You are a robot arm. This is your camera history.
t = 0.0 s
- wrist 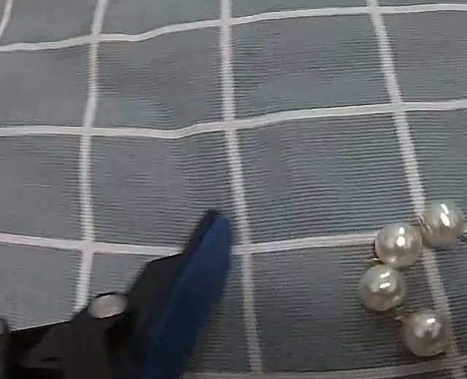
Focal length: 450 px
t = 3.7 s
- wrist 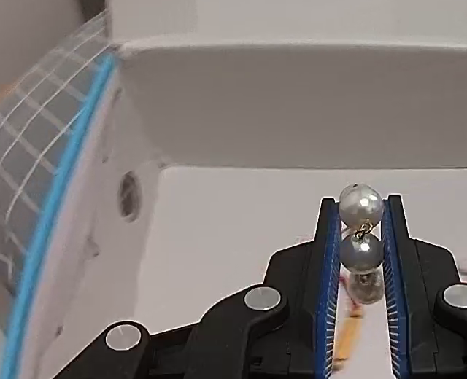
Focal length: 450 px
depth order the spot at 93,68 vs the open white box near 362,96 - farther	the spot at 93,68
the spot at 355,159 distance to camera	33 cm
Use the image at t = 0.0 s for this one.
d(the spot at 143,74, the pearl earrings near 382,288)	10 cm
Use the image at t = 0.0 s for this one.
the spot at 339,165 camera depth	12 cm
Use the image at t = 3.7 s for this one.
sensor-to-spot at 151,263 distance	32 cm
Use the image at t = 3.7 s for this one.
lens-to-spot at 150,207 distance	34 cm
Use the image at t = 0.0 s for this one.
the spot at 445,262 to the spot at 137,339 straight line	8 cm
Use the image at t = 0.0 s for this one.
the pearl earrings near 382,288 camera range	10 cm
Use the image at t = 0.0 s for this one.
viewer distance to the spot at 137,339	8 cm
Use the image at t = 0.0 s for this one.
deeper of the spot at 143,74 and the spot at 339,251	the spot at 143,74
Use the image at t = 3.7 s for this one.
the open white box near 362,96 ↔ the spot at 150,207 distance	18 cm
